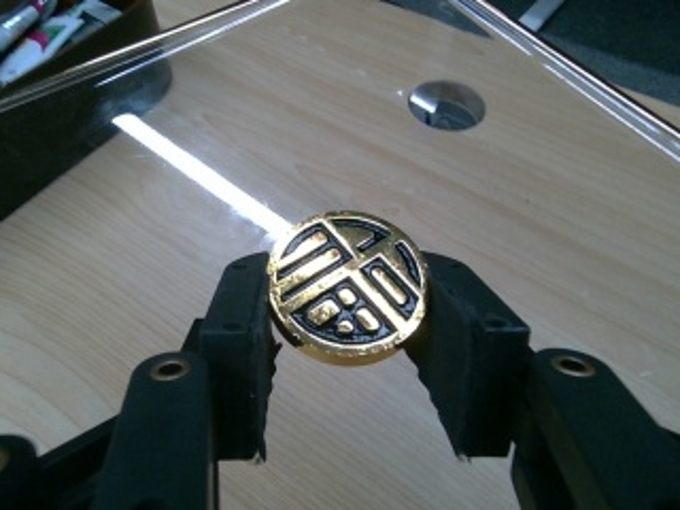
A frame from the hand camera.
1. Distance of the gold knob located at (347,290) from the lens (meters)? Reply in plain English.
I'd say 0.091 m.
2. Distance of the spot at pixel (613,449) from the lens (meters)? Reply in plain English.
I'd say 0.055 m.
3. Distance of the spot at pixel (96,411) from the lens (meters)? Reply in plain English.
I'd say 0.191 m.
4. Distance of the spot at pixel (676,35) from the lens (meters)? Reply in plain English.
I'd say 1.475 m.
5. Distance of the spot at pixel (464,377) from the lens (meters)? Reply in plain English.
I'd say 0.076 m.
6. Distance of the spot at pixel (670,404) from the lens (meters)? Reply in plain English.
I'd say 0.211 m.
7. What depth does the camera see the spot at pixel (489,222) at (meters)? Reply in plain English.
0.259 m from the camera.
